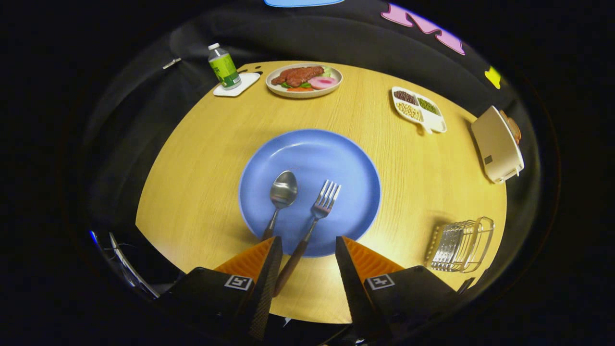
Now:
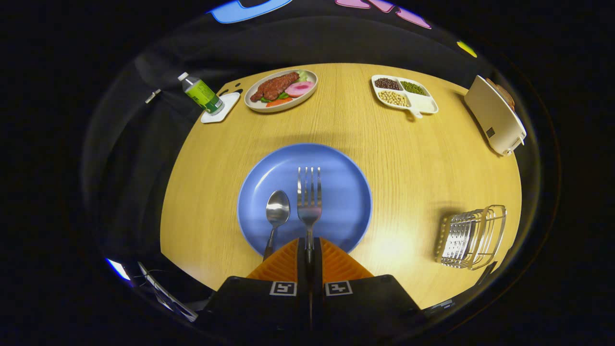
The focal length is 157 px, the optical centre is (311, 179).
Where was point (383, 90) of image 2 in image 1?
[400, 101]
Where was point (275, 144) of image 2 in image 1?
[290, 128]
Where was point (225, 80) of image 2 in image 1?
[246, 61]
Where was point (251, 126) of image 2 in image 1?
[267, 106]
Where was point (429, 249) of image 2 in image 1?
[421, 253]
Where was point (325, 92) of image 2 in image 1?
[346, 92]
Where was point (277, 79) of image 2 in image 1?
[302, 68]
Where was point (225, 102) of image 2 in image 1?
[243, 80]
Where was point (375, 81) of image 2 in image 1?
[394, 92]
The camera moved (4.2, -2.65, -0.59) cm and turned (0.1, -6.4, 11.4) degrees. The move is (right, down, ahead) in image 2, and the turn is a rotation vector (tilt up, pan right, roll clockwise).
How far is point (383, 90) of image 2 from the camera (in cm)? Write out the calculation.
Match in image 1: (400, 101)
Lens distortion: too large to triangulate
Estimated depth ≈ 28.9 cm
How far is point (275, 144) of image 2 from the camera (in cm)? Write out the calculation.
Match in image 1: (290, 128)
Lens distortion: too large to triangulate
Estimated depth ≈ 30.4 cm
